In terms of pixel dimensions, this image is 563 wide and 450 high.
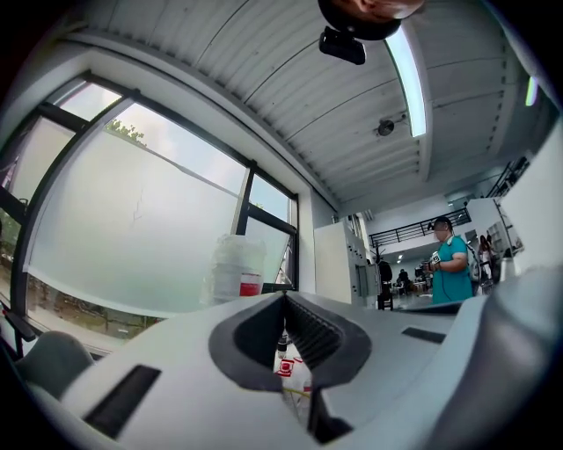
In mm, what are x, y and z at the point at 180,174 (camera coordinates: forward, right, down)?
(982, -912, -460)

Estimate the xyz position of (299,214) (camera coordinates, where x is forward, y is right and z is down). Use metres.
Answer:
(2.071, 0.273, -0.181)

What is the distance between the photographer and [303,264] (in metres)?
1.703

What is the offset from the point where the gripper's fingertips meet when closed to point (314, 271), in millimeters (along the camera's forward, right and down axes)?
(1444, 387, 508)

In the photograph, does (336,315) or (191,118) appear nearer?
(336,315)

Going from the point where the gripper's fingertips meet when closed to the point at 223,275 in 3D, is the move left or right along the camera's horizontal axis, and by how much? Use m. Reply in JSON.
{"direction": "left", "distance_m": 0.242}

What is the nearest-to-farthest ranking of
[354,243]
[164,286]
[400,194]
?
[164,286] → [354,243] → [400,194]

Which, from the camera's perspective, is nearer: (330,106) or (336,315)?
(336,315)

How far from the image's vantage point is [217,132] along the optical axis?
4.092 feet

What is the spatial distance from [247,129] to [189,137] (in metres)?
0.647

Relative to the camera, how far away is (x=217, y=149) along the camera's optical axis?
1.349m

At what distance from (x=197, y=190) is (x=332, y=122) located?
5.637 feet

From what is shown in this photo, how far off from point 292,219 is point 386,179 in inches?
79.55

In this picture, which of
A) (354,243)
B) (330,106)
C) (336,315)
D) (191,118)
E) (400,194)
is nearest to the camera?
(336,315)

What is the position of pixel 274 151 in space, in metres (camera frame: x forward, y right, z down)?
(1.590, -0.095, -0.961)

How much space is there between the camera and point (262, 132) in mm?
1369

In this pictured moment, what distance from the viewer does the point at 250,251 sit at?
0.567m

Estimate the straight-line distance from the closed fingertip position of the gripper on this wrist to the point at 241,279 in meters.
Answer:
0.467

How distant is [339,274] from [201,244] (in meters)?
1.383

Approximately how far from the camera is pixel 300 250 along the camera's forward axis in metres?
1.810

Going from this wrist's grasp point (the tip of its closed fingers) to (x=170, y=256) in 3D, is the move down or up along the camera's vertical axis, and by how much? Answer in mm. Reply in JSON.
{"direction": "down", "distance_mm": 178}

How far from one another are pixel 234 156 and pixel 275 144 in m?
0.540

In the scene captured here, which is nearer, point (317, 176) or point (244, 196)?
point (244, 196)

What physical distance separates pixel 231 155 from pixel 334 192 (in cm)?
208.0

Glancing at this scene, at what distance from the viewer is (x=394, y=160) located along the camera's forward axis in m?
1.675

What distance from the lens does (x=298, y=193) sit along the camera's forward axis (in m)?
2.251

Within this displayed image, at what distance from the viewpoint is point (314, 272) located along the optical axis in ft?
5.068
